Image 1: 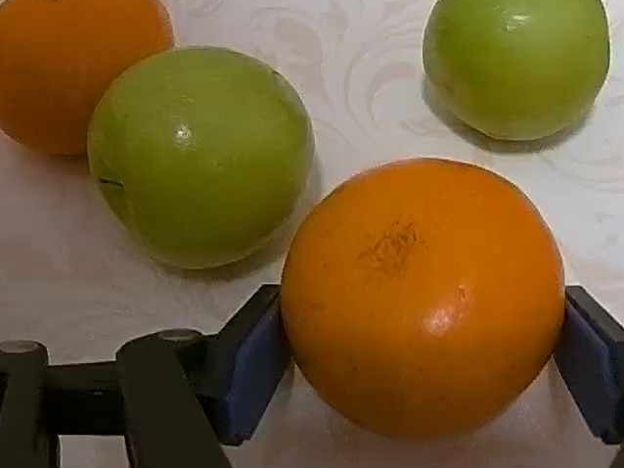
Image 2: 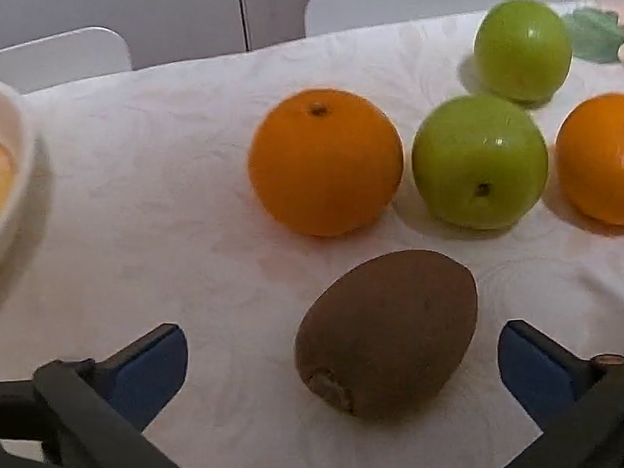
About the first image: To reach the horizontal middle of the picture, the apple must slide right.
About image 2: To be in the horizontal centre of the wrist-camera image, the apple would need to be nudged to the left.
